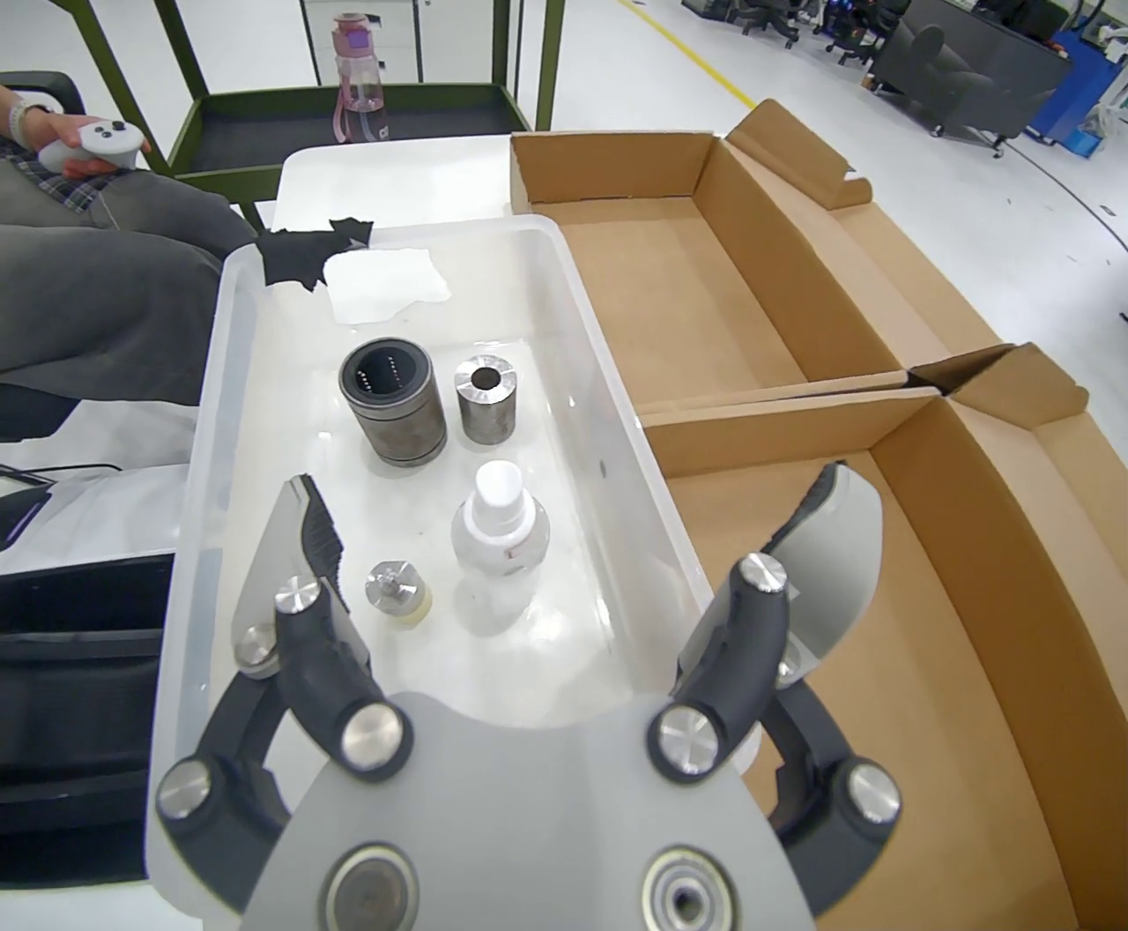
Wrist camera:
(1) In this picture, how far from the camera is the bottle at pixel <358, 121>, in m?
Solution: Maybe 0.783 meters.
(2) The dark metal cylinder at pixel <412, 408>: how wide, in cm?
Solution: roughly 4.6 centimeters
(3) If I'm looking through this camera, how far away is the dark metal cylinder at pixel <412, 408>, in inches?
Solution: The camera is 9.3 inches from the dark metal cylinder at pixel <412, 408>.
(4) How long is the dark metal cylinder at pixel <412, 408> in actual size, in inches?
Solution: Somewhere around 3.2 inches.
